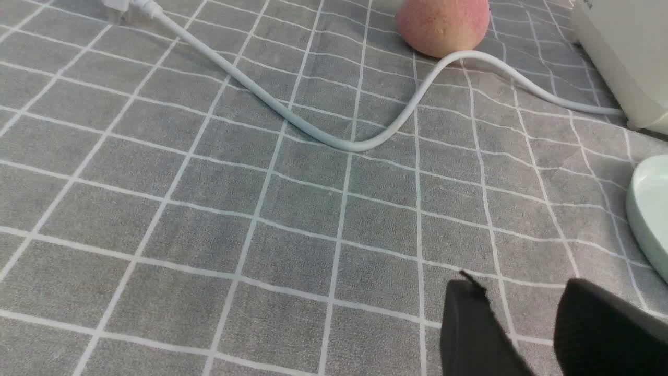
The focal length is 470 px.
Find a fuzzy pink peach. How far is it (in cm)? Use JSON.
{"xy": [443, 26], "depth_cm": 39.0}
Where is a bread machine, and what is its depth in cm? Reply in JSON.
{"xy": [627, 53], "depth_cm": 44.5}
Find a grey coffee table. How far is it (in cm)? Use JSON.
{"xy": [209, 209], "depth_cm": 23.3}
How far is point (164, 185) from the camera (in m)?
0.24
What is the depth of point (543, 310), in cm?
25.2
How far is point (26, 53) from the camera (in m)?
0.27
